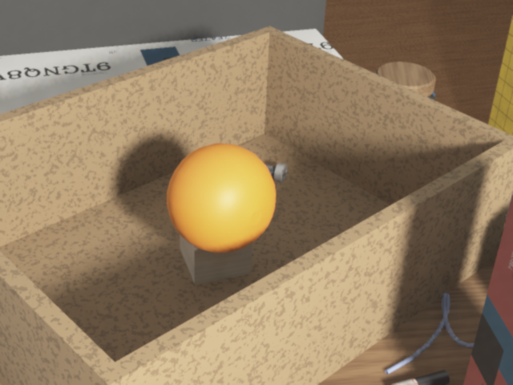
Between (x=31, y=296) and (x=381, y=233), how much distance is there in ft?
0.77

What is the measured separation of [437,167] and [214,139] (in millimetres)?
236

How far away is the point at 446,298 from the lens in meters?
0.67

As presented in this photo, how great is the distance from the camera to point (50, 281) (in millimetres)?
669

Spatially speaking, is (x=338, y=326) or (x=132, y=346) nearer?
(x=338, y=326)

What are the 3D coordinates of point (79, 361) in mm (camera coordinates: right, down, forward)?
(-97, 92, 444)

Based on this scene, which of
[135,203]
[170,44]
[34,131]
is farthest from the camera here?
[170,44]

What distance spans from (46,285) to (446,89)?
2.59m

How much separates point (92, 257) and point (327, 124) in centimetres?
26.7

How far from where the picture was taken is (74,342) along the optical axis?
0.45 metres

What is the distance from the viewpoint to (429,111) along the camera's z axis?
2.308 feet

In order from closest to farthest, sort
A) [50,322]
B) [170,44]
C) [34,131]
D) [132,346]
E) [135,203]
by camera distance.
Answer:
[50,322]
[132,346]
[34,131]
[135,203]
[170,44]

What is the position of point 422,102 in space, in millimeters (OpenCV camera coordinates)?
(144, -78, 706)

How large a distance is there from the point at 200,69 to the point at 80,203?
0.558 ft

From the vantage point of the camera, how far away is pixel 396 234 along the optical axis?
572mm

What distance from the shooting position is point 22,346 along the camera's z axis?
1.680ft

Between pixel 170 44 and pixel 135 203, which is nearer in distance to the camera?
pixel 135 203

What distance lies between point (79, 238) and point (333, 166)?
0.26 m

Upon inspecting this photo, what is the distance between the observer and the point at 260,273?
68.7cm

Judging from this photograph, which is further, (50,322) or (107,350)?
(107,350)

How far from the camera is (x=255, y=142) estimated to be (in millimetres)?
869

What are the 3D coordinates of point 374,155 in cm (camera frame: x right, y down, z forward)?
(11.2, -3.5, 77.2)

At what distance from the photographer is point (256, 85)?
2.765 feet
